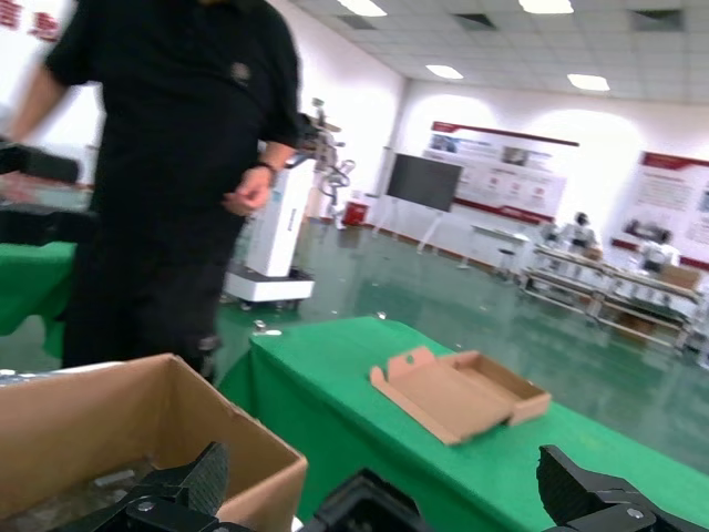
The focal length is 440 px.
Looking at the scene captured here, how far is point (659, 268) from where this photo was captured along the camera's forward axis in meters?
5.63

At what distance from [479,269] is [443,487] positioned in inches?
276.55

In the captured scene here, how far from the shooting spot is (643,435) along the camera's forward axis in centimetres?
284.1

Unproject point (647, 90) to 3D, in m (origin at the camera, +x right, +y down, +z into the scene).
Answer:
(4.166, -2.559, 6.151)

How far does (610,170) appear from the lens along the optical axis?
21.727 feet

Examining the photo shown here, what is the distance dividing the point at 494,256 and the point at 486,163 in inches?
65.74

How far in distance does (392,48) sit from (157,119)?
7.40m

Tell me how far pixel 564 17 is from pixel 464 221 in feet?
11.33

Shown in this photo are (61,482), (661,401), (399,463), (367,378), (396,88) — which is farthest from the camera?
(396,88)

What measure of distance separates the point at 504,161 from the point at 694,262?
315.2 cm

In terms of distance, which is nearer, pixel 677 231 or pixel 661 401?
pixel 661 401

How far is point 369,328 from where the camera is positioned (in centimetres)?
137.6

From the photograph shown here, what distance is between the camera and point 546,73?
21.738 ft

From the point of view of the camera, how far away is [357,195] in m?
8.41

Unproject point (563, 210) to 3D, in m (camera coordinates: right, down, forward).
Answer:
(3.318, -0.945, 6.946)

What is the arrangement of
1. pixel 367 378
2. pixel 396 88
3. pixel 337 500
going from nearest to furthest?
pixel 337 500
pixel 367 378
pixel 396 88

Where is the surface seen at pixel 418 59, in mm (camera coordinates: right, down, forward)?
(1061, -3627, 7478)

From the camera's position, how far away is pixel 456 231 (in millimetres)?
7712

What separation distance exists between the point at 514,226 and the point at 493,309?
268.2cm

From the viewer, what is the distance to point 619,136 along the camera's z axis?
659.7 cm

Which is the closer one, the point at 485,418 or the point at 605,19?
the point at 485,418

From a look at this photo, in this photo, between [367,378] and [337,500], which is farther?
[367,378]

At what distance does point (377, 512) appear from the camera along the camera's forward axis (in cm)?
39.6
